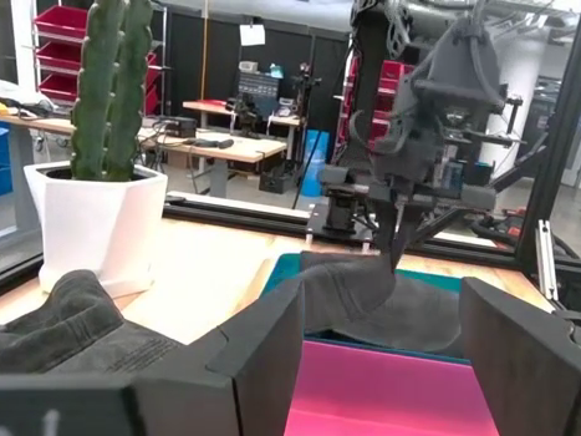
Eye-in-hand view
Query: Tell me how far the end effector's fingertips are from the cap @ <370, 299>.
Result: 28.2 cm
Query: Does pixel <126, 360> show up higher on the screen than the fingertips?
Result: no
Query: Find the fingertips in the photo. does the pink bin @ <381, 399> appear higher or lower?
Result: lower
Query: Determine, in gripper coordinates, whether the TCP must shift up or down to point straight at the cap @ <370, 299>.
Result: down
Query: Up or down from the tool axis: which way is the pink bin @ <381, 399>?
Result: down
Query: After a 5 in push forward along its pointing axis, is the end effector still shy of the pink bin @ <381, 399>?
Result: yes
